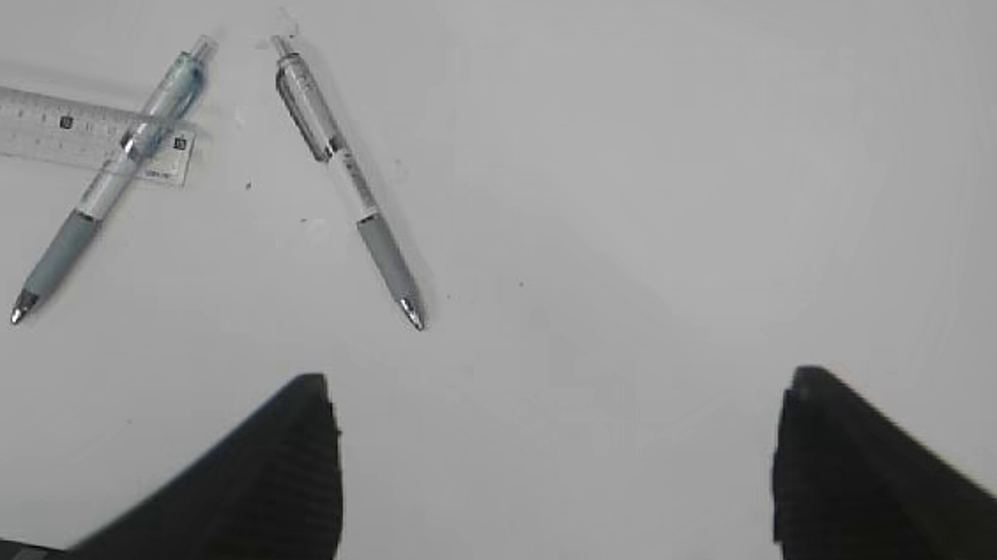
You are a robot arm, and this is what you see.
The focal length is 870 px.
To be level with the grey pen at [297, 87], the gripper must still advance 28.6 cm.
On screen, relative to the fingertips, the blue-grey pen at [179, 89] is higher.
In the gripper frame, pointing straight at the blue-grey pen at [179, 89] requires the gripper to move down.
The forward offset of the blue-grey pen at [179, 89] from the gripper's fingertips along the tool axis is 28.7 cm.
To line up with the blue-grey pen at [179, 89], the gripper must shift left.
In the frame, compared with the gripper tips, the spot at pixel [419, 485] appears lower.
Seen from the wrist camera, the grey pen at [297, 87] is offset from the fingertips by 11.0 cm to the left.
